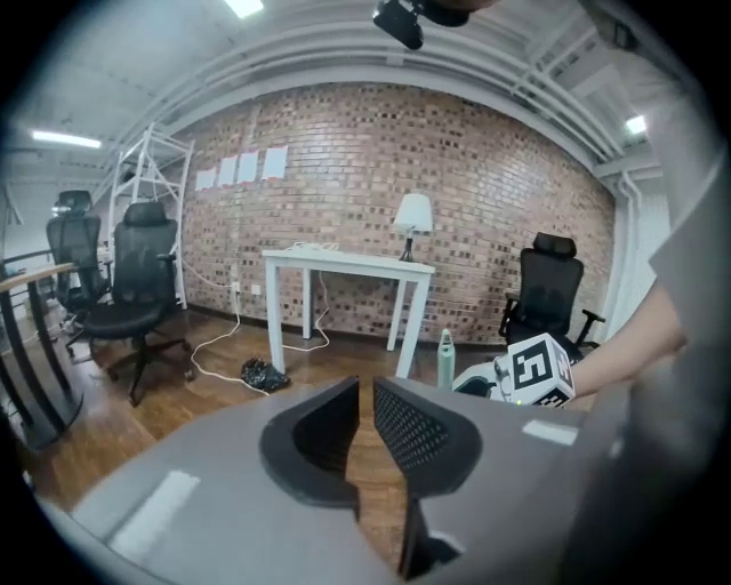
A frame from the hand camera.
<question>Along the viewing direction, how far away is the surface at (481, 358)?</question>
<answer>Somewhere near 136 cm.</answer>
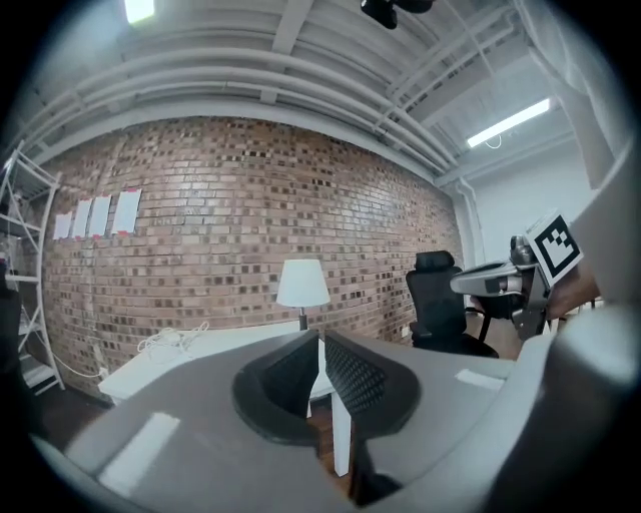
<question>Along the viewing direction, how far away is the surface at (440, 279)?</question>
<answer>Somewhere near 106 cm.</answer>
